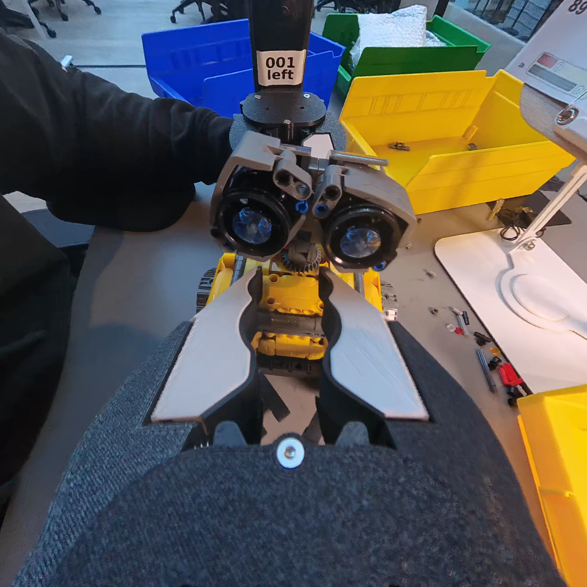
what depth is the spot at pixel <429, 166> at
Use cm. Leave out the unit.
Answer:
28.0
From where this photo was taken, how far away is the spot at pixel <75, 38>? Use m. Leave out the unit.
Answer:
2.449
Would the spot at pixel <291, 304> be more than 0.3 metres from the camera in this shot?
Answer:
no
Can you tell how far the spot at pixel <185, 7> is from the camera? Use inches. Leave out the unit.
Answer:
117.9
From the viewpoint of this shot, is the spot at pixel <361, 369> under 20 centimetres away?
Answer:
yes
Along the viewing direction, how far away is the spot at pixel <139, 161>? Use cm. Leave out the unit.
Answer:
30.2
